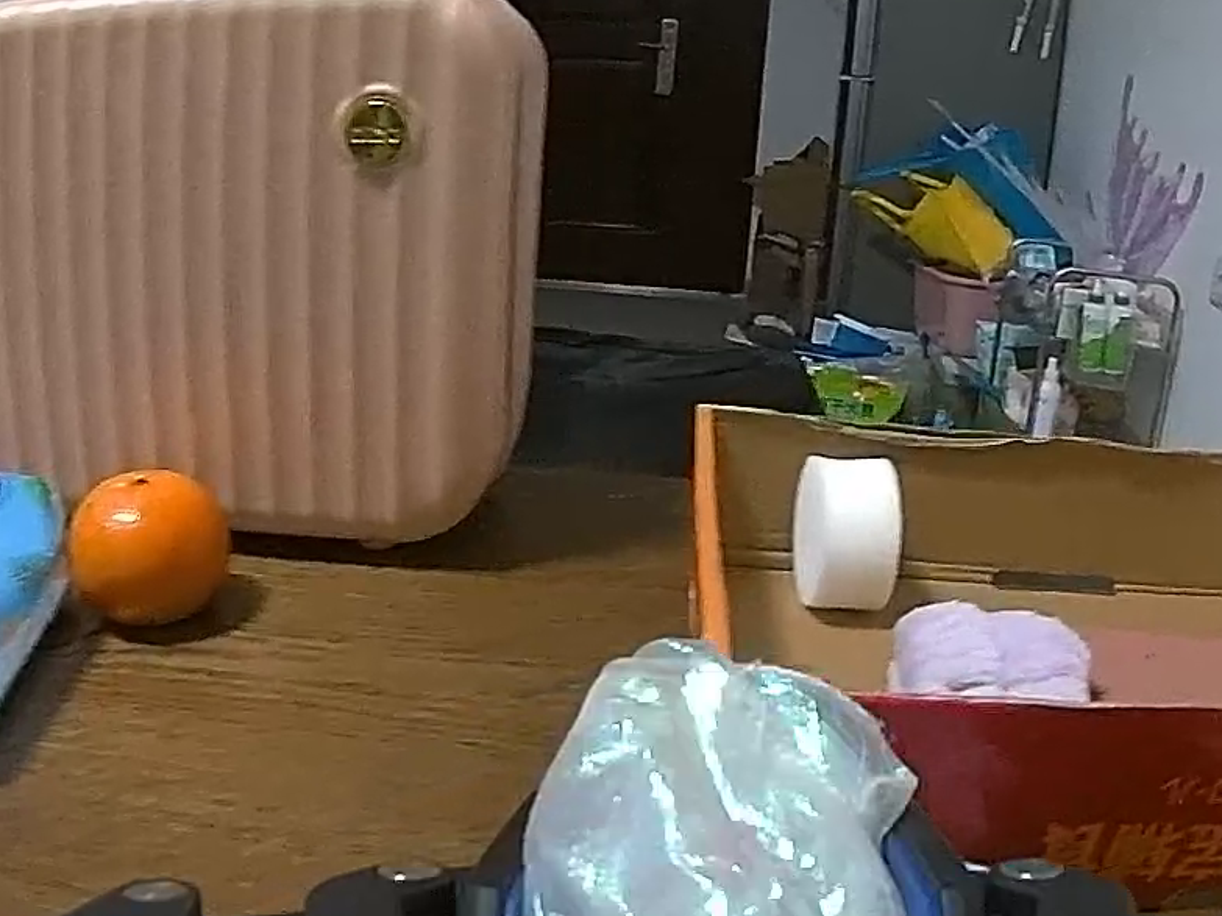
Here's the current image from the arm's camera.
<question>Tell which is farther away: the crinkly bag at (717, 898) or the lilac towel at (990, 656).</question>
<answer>The lilac towel.</answer>
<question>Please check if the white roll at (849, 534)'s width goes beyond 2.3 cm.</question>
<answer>Yep.</answer>
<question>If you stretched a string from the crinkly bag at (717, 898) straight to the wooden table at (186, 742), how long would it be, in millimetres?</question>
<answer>290 mm.</answer>
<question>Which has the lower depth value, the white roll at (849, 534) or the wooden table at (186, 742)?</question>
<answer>The wooden table.</answer>
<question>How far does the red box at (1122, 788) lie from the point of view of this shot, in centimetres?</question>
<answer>28.6 cm.</answer>
